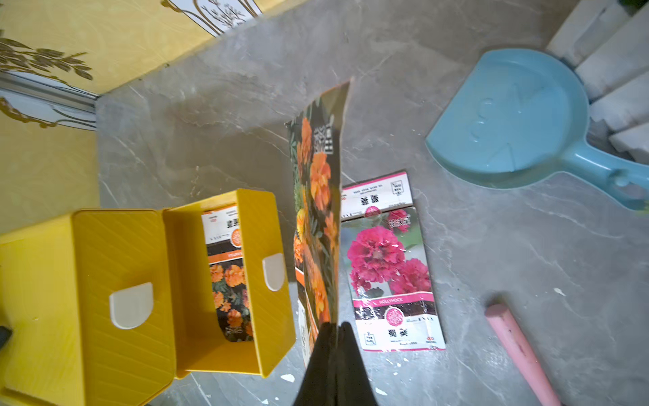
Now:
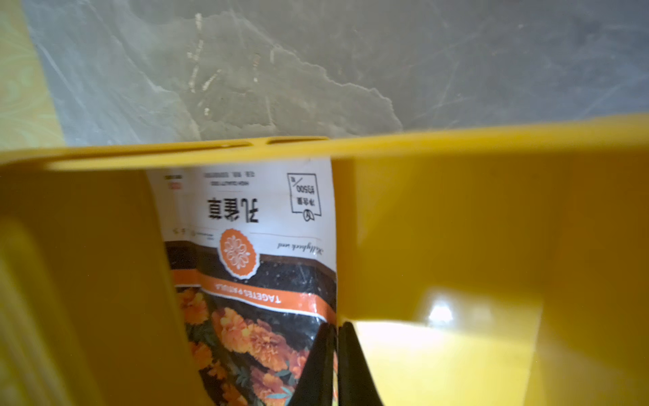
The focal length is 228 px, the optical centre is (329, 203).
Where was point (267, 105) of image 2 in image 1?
hidden
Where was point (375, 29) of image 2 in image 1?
[260, 170]
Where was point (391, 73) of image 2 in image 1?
[266, 183]
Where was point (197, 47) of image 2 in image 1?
[195, 178]
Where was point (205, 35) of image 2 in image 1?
[199, 173]
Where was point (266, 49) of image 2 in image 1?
[224, 177]
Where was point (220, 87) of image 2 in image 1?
[204, 193]
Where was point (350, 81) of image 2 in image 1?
[254, 186]
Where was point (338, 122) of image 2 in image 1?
hidden
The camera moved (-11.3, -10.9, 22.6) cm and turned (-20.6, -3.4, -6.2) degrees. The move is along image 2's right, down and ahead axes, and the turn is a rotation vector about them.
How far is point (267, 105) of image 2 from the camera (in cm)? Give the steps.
Match in image 1: hidden, so can't triangulate
Depth: about 18.5 cm
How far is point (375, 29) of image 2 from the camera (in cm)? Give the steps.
Match in image 1: (260, 170)
Lens distortion: small, but non-square pixels can throw off triangulation
Depth: about 13.7 cm
